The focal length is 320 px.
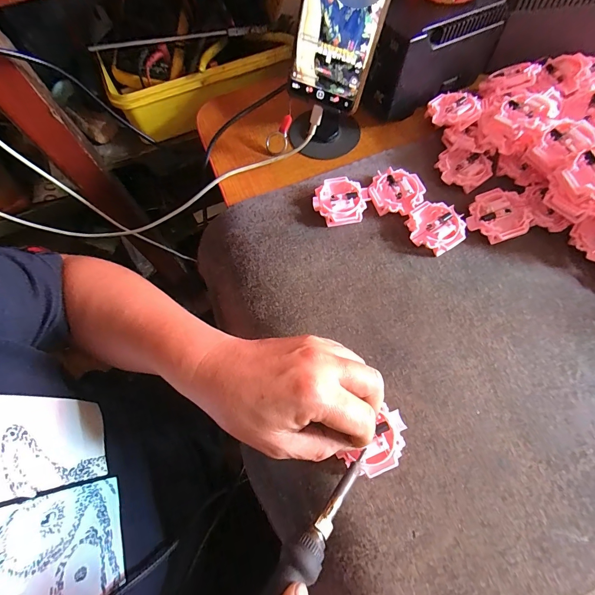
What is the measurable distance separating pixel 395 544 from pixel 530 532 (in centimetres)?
9.6

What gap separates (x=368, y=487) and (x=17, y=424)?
0.245 meters

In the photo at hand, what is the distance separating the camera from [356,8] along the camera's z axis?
276mm

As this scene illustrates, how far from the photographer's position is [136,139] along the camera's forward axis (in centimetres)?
48.5

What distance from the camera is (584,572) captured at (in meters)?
0.218

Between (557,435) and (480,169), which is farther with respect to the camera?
(480,169)

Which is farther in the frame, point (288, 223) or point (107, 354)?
point (288, 223)

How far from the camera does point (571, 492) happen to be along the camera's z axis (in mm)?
235

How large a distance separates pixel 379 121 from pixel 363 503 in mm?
390

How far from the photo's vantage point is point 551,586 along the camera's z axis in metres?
0.215

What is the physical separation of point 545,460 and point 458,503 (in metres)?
0.076

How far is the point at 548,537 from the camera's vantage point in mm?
225

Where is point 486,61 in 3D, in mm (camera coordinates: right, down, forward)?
(225, -281, 388)

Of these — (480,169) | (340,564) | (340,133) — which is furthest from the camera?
(340,133)

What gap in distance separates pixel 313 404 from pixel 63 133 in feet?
1.446

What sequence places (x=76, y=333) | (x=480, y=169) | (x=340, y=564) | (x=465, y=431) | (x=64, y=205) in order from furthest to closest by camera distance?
(x=64, y=205) → (x=480, y=169) → (x=76, y=333) → (x=465, y=431) → (x=340, y=564)

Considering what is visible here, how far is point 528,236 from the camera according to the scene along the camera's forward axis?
31.5 centimetres

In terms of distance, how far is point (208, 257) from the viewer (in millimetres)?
357

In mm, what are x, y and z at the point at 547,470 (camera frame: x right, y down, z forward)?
(187, 130, 241)

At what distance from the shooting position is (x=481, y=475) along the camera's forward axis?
0.241 metres

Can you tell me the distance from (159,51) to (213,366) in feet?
1.416

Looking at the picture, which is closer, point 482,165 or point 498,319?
point 498,319

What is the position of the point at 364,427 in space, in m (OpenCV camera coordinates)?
(0.042, 0.082, 0.202)
